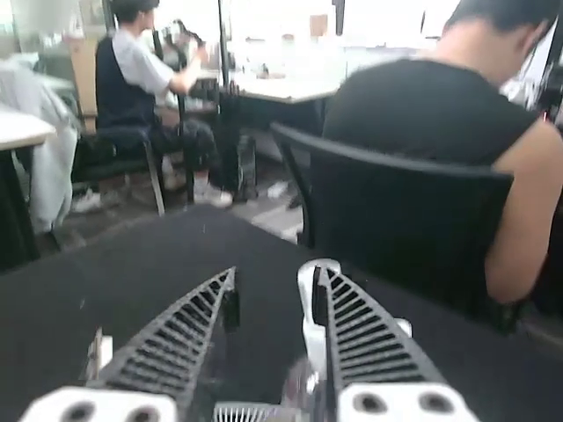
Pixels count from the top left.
**Question:** If I'm looking through this camera, how far away is the spot at pixel 401,165?
**Answer:** Around 1.9 feet.

**Question:** Who is nearer to the camera, the spot at pixel 549,203 or the spot at pixel 103,187?
**Answer:** The spot at pixel 549,203.

**Question:** Quick one: depth of the spot at pixel 122,97?
**Answer:** Around 6.1 feet.

